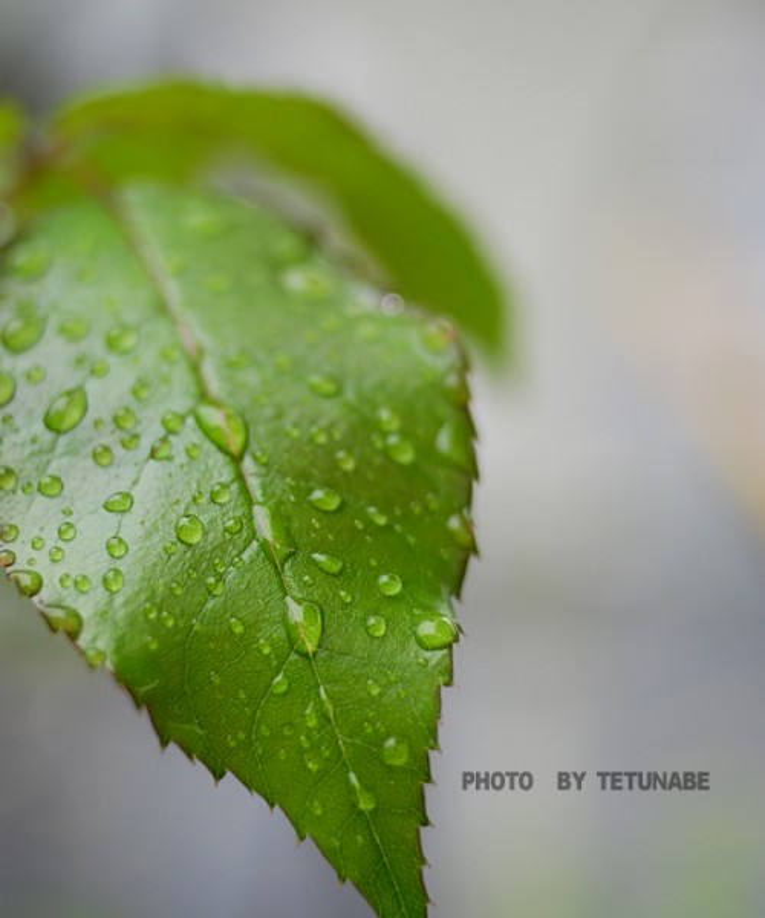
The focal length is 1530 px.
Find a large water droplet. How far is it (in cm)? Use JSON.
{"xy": [222, 427], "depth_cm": 9.9}
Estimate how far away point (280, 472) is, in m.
0.10
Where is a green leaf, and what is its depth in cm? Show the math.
Location: (289, 150)
Endpoints: (74, 104), (496, 283)
Size in pixels = √((496 − 74)² + (283 − 104)²) = 458 px
True size ≈ 4.1 cm
Distance from the camera = focal length × true size ÷ size in pixels = 1530 × 4.1 ÷ 458 = 13.7 cm
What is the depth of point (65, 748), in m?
0.18
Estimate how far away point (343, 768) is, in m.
0.09
